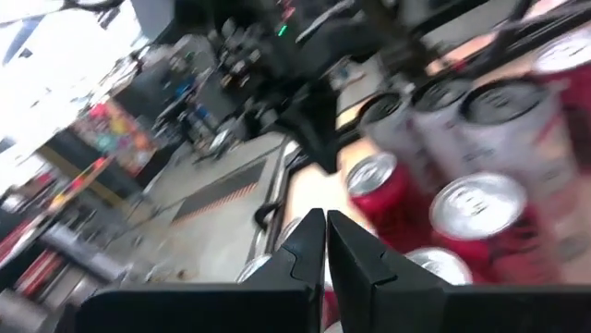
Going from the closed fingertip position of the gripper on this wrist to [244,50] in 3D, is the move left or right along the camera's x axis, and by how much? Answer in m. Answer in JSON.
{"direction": "left", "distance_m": 0.053}

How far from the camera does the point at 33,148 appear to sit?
4146 millimetres

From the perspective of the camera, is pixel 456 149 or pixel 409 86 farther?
pixel 409 86

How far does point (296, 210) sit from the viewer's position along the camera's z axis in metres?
0.63

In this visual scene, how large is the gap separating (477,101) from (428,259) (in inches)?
4.76

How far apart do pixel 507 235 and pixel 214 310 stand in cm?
19.4

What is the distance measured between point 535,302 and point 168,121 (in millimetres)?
4628

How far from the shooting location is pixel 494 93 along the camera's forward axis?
0.21m

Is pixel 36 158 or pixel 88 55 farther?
pixel 88 55

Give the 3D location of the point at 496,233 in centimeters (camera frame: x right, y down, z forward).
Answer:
(11.7, 3.8, 17.5)

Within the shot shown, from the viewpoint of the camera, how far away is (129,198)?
431.0cm

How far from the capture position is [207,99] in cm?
24.1

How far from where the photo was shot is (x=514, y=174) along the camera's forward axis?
0.21m

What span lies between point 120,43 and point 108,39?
16.4 centimetres

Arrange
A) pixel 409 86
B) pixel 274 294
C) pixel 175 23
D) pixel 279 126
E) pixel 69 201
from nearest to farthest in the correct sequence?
pixel 274 294 < pixel 175 23 < pixel 279 126 < pixel 409 86 < pixel 69 201

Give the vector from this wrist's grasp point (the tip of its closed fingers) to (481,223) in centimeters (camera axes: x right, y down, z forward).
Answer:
(10.4, 1.4, 7.5)

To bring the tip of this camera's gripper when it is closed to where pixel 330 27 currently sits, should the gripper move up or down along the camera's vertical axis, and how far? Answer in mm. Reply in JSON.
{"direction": "up", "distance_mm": 114}

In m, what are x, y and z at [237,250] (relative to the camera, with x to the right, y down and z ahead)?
(-0.465, 0.621, 2.303)

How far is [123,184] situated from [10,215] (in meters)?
1.64

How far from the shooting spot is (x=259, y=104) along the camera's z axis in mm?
282

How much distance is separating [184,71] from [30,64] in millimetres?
2134

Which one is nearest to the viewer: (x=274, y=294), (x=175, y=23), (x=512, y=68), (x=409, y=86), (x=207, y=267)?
(x=274, y=294)

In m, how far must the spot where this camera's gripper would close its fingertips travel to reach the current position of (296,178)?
0.62

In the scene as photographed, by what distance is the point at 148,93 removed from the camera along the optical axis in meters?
3.98

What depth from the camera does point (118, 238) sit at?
428.5 cm

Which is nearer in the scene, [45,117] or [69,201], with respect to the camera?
[69,201]

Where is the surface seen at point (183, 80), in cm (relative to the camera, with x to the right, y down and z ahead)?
(-161.2, -125.3, 418.3)
